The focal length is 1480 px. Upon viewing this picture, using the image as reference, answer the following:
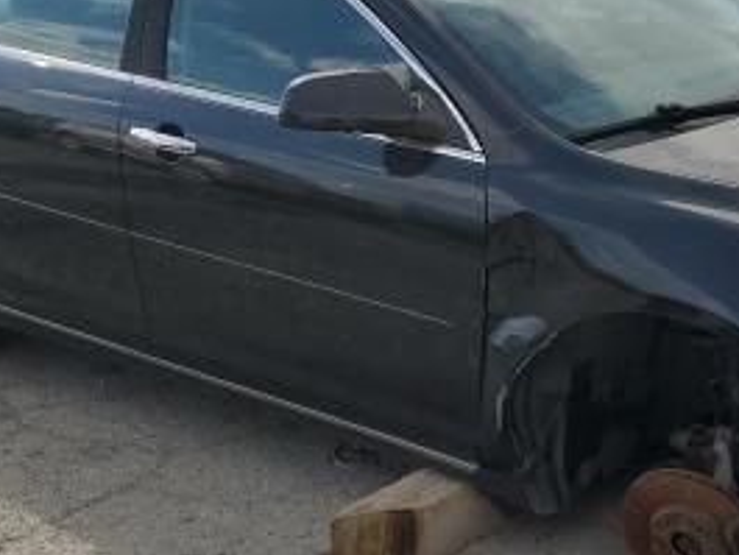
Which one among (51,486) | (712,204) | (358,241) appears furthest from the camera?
(51,486)

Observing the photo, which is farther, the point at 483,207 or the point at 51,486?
the point at 51,486

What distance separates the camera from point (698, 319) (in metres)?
3.03

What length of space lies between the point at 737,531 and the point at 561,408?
488mm

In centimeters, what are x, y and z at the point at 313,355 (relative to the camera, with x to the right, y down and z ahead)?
(-14, 20, 386)

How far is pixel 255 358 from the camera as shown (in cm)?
404

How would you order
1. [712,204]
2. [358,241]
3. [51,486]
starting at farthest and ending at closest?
[51,486], [358,241], [712,204]

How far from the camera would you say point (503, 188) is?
11.0 ft

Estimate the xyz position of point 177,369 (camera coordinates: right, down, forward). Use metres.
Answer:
(-0.54, 0.26, 4.32)

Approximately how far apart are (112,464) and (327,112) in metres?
1.52

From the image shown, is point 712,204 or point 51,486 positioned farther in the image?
point 51,486

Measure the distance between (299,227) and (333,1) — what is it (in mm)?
588

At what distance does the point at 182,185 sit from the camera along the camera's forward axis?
407cm

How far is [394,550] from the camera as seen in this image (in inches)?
143

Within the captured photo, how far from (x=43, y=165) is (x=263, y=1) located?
0.95 metres

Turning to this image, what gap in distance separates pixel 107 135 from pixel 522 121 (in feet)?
4.60

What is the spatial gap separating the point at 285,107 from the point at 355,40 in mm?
308

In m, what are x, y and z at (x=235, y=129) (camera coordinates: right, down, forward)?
(-0.35, -0.39, 3.94)

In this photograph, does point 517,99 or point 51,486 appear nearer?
point 517,99

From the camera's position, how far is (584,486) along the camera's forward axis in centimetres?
353

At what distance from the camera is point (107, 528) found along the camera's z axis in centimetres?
408

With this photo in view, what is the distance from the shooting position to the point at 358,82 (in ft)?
11.4

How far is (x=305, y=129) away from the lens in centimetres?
369
